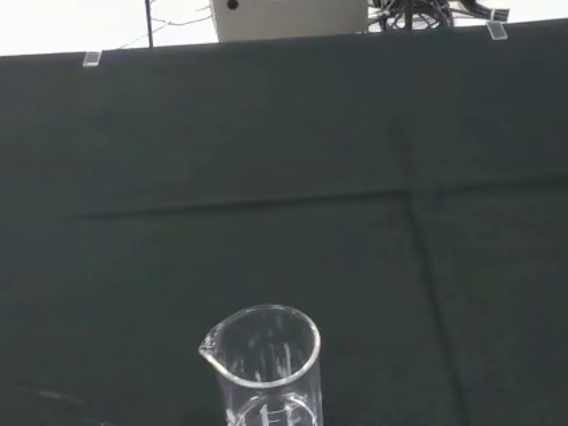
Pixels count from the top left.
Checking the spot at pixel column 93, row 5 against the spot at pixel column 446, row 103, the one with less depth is the spot at pixel column 446, row 103.
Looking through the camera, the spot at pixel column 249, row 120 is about 35 in away.
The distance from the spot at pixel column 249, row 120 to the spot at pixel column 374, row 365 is 15 in.
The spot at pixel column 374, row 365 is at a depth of 23 in.
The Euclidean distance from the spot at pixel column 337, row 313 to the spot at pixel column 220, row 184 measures 8 in.
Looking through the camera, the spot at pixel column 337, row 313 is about 25 in away.
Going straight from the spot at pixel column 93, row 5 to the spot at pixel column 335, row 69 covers 80 in.
